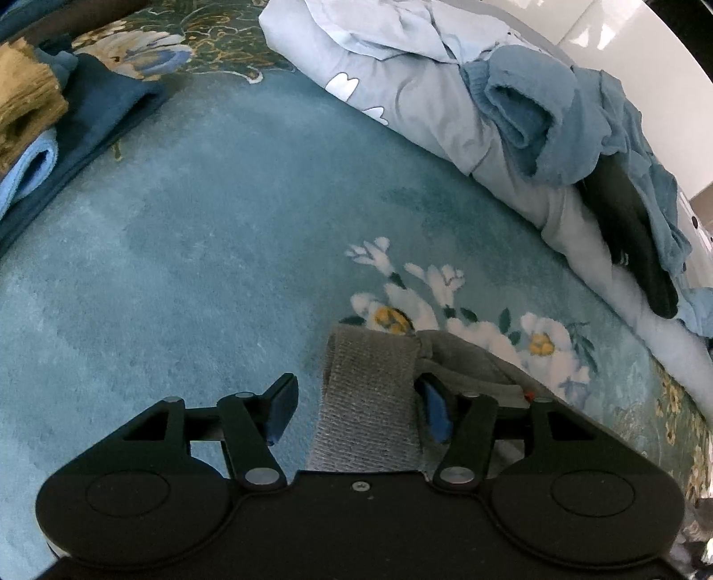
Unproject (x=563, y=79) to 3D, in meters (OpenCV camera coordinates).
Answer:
(0.186, -0.201, 0.216)

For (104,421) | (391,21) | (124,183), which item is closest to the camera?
(104,421)

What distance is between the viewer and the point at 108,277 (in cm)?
16.0

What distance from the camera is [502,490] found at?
52 mm

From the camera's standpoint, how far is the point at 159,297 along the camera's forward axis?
0.169 meters

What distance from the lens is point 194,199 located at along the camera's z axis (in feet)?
0.660

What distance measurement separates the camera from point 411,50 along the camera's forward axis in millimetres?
242

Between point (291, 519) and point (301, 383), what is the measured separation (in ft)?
0.443

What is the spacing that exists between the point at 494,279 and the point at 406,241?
0.270 ft

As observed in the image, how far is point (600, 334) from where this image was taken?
282 mm

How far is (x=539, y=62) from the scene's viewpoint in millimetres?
220

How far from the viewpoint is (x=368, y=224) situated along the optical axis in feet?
0.786

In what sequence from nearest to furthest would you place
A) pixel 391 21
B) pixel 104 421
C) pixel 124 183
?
pixel 104 421
pixel 124 183
pixel 391 21

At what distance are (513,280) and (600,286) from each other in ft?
0.406

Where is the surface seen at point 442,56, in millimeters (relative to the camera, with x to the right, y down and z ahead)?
(77, -230, 251)

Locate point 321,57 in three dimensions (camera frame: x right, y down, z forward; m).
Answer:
(-0.038, -0.218, 0.244)

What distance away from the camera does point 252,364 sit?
0.175 metres

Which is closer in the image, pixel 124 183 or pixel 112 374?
pixel 112 374

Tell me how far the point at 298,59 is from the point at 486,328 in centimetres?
29.5

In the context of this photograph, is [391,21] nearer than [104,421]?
No

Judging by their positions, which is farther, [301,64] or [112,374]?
[301,64]

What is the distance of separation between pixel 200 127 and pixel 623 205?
0.397 meters

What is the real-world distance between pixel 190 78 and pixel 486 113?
28.9 centimetres
